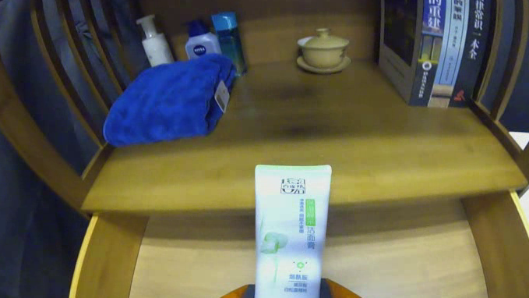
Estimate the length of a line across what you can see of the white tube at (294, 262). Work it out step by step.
True size ≈ 3.5 cm
Edge pixels: (256, 262), (322, 263)
Size in pixels = √((322 - 256)² + (263 - 262)²) = 66 px
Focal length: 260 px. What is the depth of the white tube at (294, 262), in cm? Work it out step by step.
Depth = focal length × true size / size in pixels = 260 × 3.5 / 66 = 13.8 cm
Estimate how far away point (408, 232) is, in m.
0.328
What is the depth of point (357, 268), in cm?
30.6
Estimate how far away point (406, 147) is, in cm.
26.1
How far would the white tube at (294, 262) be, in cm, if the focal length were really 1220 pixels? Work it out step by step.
Depth = focal length × true size / size in pixels = 1220 × 3.5 / 66 = 64.7 cm
